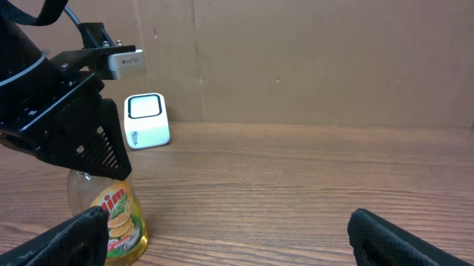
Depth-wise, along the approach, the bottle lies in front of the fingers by 11.2 centimeters.
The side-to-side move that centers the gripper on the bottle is 12.6 centimeters left.
